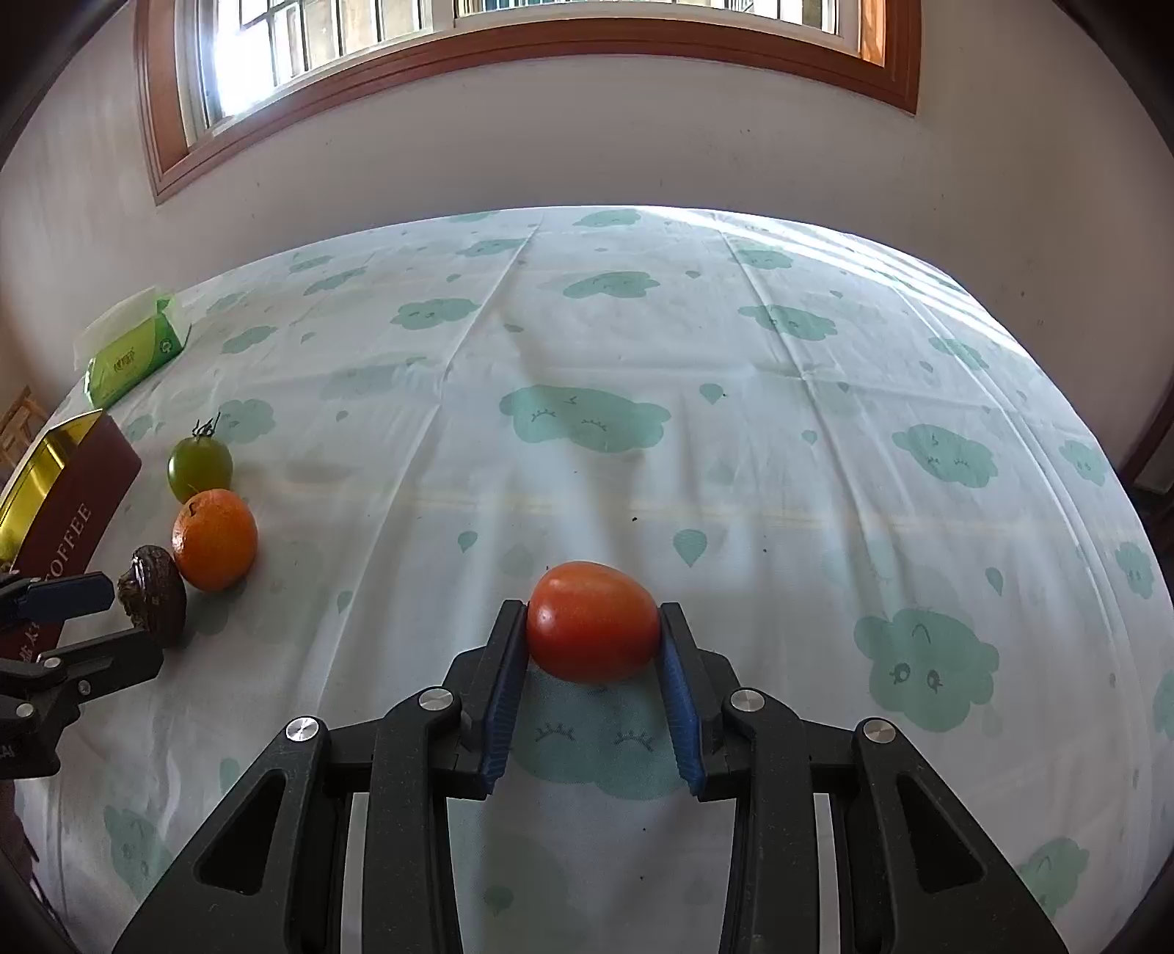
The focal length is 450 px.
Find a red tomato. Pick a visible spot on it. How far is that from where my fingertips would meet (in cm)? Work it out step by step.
Where the fingertips would meet: at (592, 621), depth ≈ 12.9 cm
Red tomato: at (593, 624), depth ≈ 10.2 cm
Forward = object depth - fingertip depth = 10.2 - 12.9 = -2.7 cm
Right of the fingertips ≈ 0.0 cm
Down from the fingertips ≈ -0.7 cm
Total distance = √(forward² + right² + down²) = √((-2.7)² + 0.0² + (-0.7)²) = 2.8 cm
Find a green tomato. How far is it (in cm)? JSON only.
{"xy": [202, 461], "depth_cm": 14.9}
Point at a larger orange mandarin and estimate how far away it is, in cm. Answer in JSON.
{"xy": [213, 534], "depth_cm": 12.1}
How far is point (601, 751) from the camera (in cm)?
10.6
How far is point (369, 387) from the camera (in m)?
0.22
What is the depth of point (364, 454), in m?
0.18
